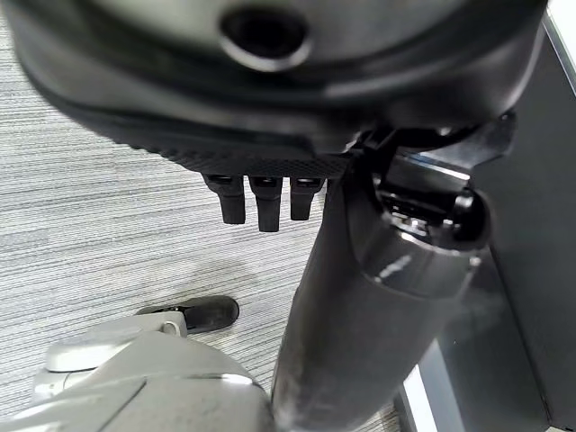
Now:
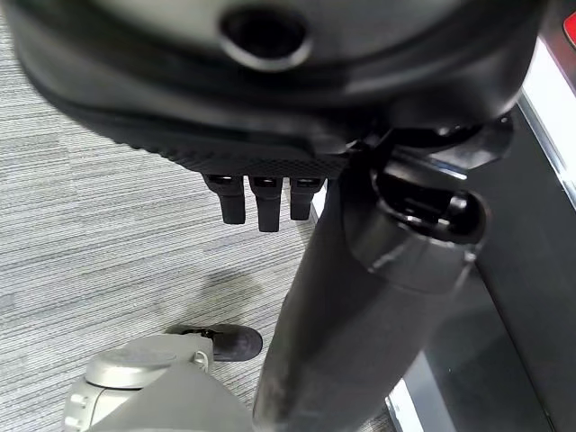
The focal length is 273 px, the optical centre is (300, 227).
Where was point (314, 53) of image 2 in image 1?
on the gripper
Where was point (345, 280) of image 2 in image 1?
on the gripper
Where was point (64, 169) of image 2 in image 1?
hidden
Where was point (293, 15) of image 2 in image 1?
on the gripper
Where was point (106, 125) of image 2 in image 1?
on the gripper
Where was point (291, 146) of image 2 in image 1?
on the gripper
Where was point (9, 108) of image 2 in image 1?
hidden
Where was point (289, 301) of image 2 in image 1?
on the gripper
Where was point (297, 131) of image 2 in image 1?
on the gripper
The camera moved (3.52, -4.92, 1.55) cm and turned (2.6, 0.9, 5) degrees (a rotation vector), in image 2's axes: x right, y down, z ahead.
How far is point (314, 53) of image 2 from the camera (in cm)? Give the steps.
In image 1: it moves with the camera, so can't triangulate
Depth ≈ 4.5 cm
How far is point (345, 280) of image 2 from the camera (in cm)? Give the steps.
In image 1: it moves with the camera, so can't triangulate
Depth ≈ 6.5 cm
